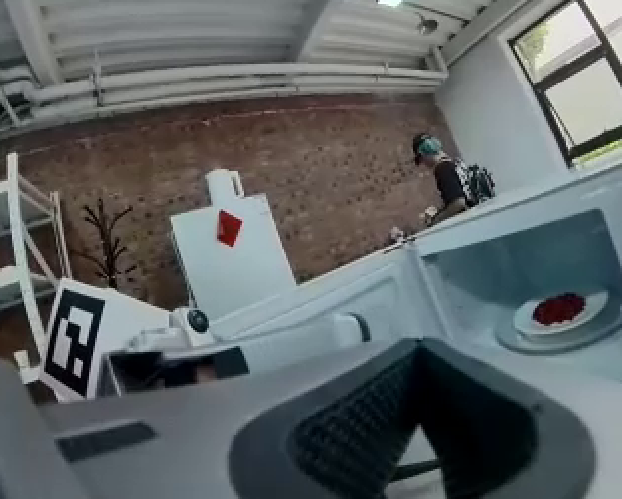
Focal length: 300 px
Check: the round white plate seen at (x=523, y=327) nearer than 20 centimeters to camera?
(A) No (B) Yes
(A)
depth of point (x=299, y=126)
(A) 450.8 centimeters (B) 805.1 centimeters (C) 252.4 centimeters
(C)
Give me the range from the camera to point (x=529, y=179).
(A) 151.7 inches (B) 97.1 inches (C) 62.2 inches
(B)
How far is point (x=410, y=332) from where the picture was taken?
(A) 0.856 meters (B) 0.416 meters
(B)
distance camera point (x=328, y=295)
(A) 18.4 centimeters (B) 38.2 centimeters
(B)
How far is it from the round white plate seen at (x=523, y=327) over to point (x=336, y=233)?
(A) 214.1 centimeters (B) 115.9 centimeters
(A)
